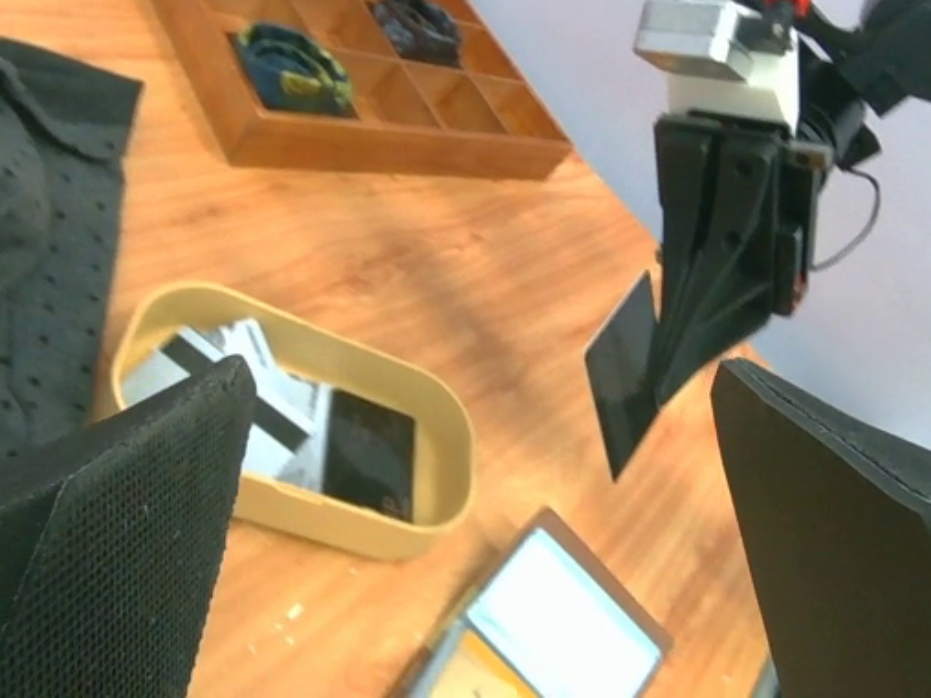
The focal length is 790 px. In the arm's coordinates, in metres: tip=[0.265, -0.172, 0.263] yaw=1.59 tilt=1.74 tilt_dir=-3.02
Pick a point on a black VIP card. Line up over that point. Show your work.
Black VIP card: at (367, 473)
Where the gripper would land: below the image
Gap right in the image ≈ 0.074 m
Gap up in the image ≈ 0.156 m
Image right, in the arm's axes = (cos(yaw), sin(yaw)) = (cos(1.59), sin(1.59)) = (-0.019, 1.000)
Image up, in the arm's axes = (-sin(yaw), cos(yaw)) = (-1.000, -0.019)
Move = gap right × image right + gap up × image up = 0.074 × (-0.019, 1.000) + 0.156 × (-1.000, -0.019) = (-0.157, 0.071) m
Target = tip + move = (0.265, -0.172) + (-0.157, 0.071) = (0.108, -0.101) m
Distance to move = √((-0.157)² + 0.071²) = 0.172 m
Lined up before the move (within 0.02 m)? 0.172 ≥ 0.02, so no
